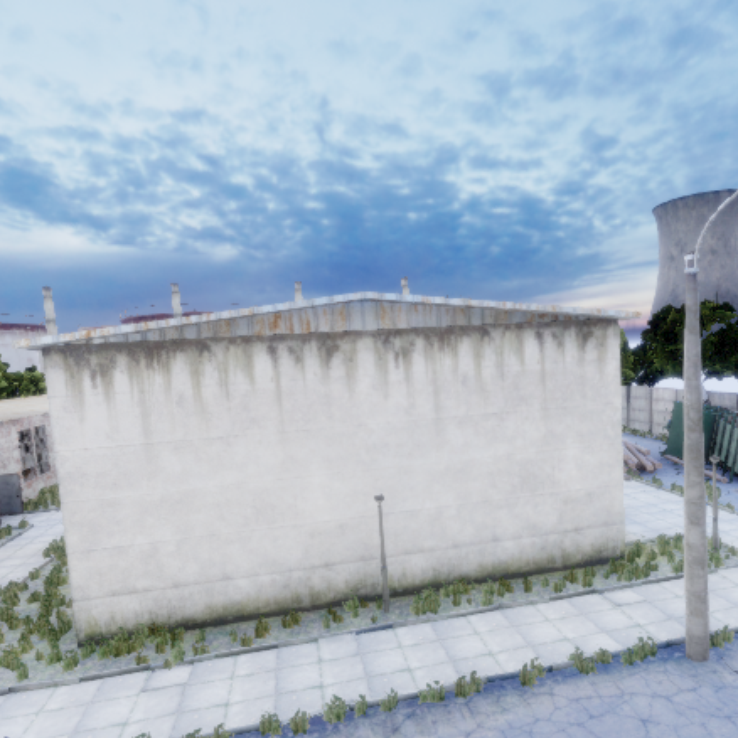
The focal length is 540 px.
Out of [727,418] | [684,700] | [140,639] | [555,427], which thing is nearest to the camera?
[684,700]

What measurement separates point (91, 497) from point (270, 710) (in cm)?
732

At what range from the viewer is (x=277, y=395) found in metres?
15.3

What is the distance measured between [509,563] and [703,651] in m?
6.07

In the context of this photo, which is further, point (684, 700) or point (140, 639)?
point (140, 639)

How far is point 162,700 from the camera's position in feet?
38.5

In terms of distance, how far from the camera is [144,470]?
14.8 metres

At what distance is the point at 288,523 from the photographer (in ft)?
50.3

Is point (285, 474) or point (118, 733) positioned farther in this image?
point (285, 474)

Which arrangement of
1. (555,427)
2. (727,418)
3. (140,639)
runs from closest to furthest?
(140,639), (555,427), (727,418)

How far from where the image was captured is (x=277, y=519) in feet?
50.1

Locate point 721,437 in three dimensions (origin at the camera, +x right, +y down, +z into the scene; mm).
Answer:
(19123, 3752, 27430)

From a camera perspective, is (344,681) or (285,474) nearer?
(344,681)

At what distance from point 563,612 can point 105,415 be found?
13.3m

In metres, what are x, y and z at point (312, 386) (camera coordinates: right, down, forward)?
(-1.54, 0.57, 15.42)

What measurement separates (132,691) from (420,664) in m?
6.56

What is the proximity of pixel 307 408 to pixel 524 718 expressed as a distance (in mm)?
9228

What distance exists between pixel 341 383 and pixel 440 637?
287 inches

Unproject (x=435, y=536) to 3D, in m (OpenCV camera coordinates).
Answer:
(2.05, 5.14, 15.92)

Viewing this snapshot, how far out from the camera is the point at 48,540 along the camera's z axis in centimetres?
2506

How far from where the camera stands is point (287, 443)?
1532 cm

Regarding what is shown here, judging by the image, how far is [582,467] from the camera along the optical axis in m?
16.6

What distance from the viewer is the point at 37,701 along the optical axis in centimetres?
1226
